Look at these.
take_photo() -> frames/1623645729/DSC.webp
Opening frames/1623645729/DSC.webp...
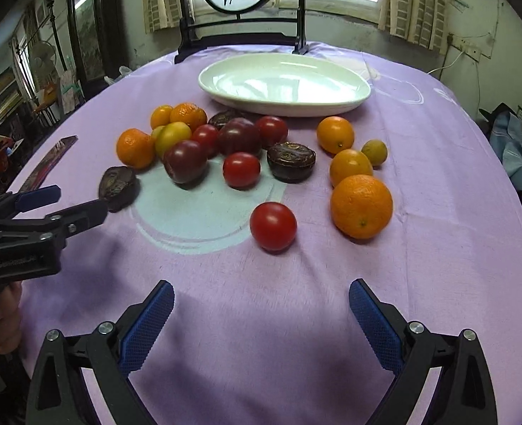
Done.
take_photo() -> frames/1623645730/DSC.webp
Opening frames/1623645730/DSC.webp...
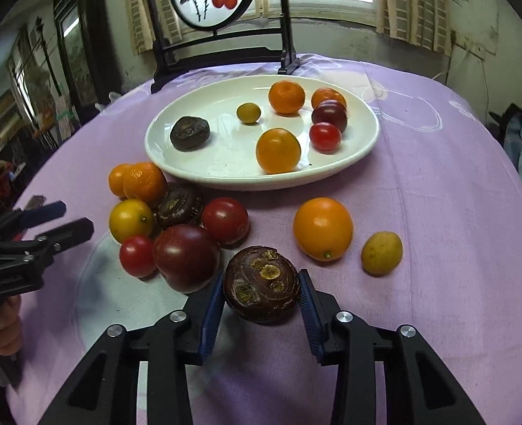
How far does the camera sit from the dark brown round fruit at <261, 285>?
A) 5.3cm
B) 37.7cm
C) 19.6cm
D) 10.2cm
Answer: D
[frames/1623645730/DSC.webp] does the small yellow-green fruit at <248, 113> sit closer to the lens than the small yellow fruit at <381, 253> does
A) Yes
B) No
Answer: B
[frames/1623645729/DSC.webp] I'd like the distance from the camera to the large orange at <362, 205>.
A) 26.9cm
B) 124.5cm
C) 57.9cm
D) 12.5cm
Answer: D
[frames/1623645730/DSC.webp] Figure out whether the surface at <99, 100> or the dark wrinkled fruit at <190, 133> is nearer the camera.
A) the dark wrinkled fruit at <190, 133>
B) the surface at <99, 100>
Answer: A
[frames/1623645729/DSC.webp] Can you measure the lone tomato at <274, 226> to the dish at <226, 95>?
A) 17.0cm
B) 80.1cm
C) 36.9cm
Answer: A
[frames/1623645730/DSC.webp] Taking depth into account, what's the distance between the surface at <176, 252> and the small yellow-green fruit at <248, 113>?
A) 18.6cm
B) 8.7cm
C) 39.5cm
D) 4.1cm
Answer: A
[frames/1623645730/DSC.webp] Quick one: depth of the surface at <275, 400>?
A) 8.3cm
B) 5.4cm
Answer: A
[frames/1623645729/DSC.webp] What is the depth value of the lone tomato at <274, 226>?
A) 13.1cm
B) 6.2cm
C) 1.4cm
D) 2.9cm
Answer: A
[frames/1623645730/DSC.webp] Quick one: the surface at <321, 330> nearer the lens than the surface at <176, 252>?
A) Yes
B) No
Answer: A
